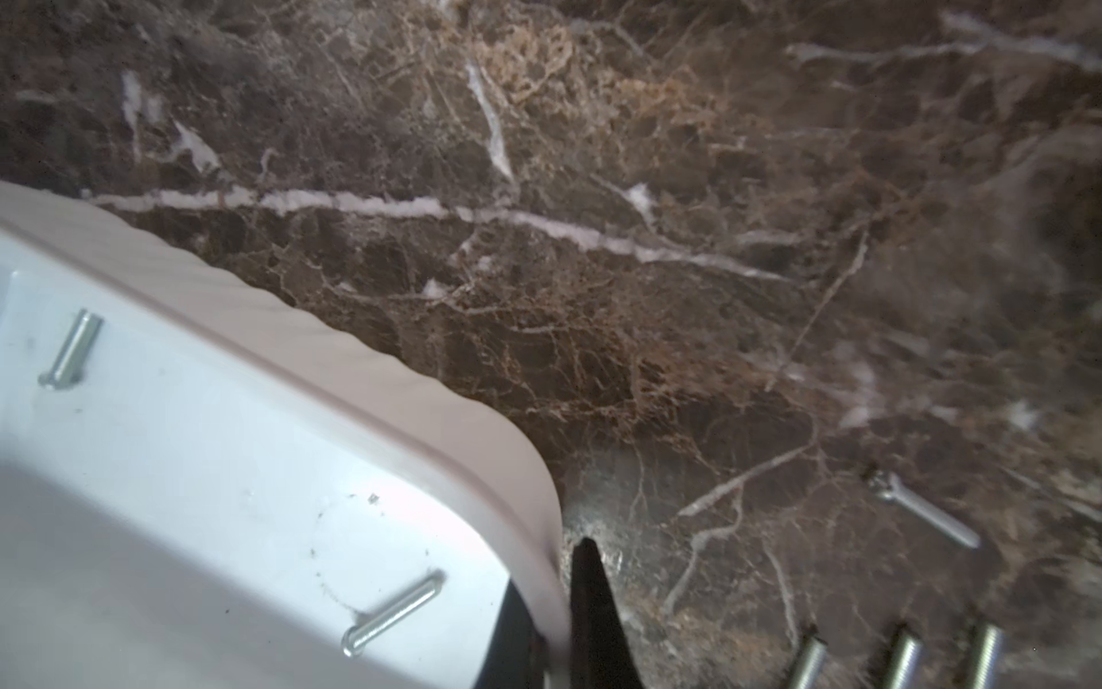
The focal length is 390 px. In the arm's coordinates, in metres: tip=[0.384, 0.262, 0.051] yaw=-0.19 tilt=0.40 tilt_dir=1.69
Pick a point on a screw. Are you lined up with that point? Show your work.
Screw: pixel (885, 484)
Where the gripper would land: (563, 494)
Gap right in the image ≈ 0.095 m
Gap up in the image ≈ 0.012 m
Image right, in the arm's axes = (cos(yaw), sin(yaw)) = (cos(-0.19), sin(-0.19)) = (0.982, -0.189)
Image up, in the arm's axes = (-sin(yaw), cos(yaw)) = (0.189, 0.982)
Move = gap right · image right + gap up · image up = 0.095 · (0.982, -0.189) + 0.012 · (0.189, 0.982) = (0.096, -0.006) m
New position = tip + move = (0.384, 0.262) + (0.096, -0.006) = (0.480, 0.256) m
Distance to move = √(0.096² + (-0.006)²) = 0.096 m
Lined up (within 0.02 m)? 0.096 ≥ 0.02, so no
